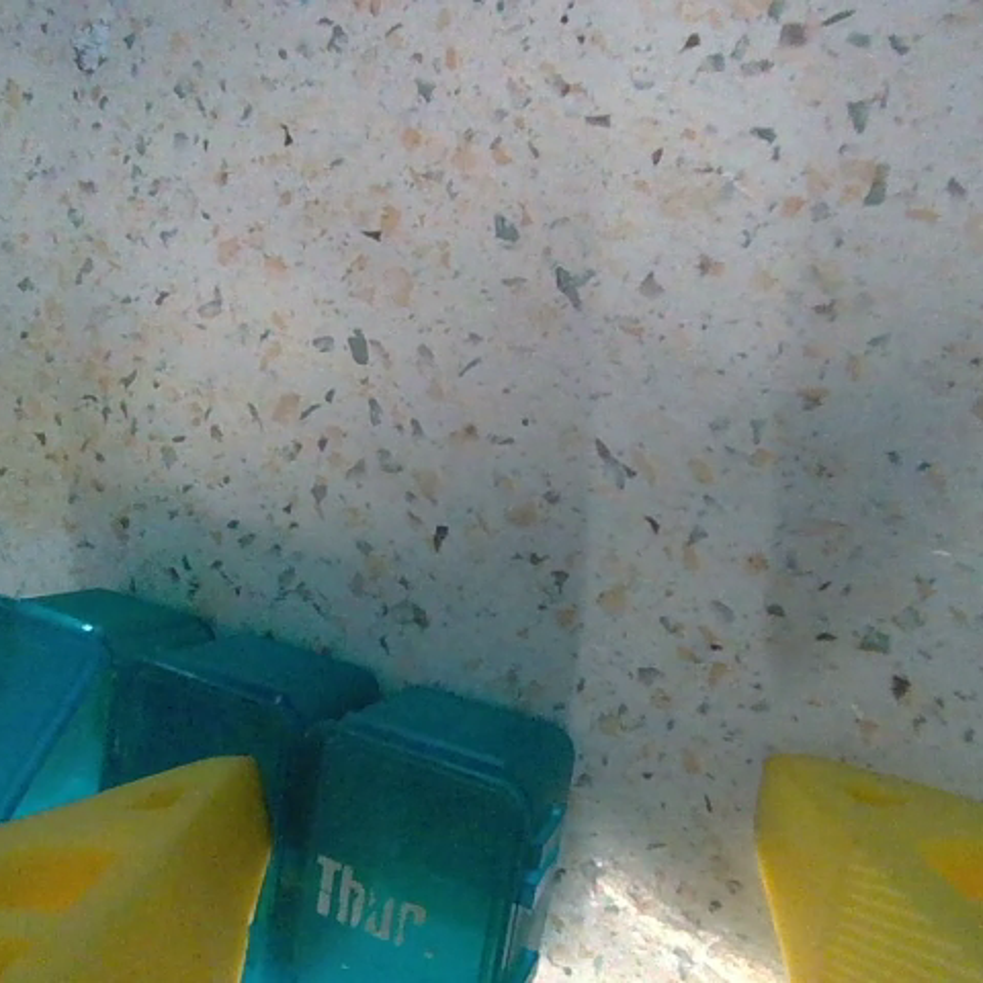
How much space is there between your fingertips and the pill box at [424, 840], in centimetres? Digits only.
1.1
